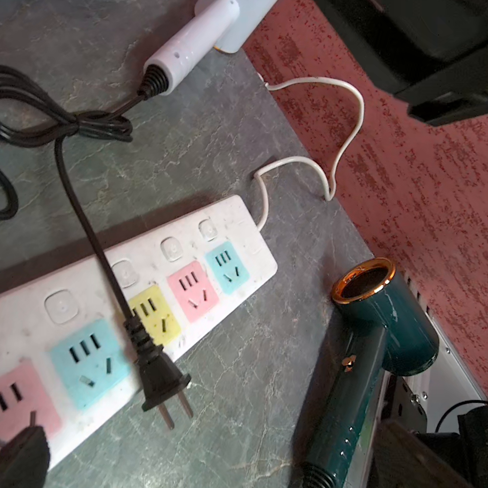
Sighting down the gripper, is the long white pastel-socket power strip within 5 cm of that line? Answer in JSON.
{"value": false}
